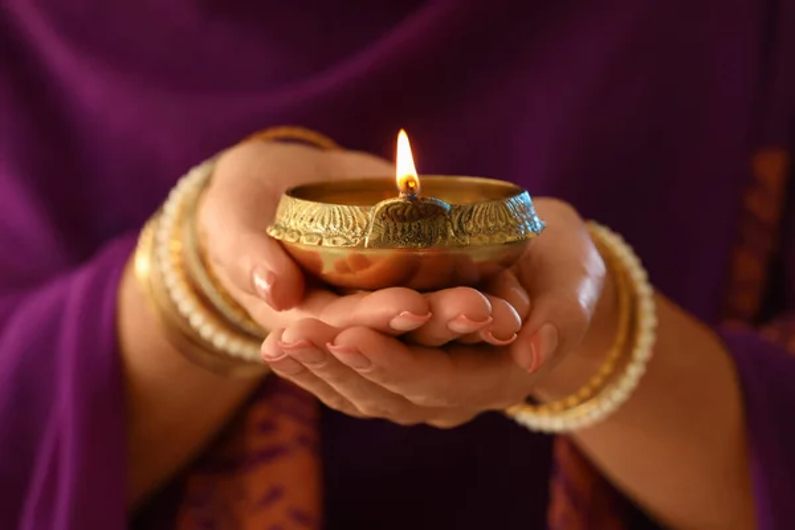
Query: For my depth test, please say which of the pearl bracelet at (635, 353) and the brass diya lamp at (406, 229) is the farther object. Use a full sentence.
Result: Of the two, the pearl bracelet at (635, 353) and the brass diya lamp at (406, 229), the farther is the pearl bracelet.
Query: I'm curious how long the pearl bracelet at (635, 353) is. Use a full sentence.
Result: Based on the photo, the length of the pearl bracelet at (635, 353) is estimated at 6.6 cm.
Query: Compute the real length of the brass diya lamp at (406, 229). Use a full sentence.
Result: At full length, the brass diya lamp at (406, 229) measures close to 8.1 cm.
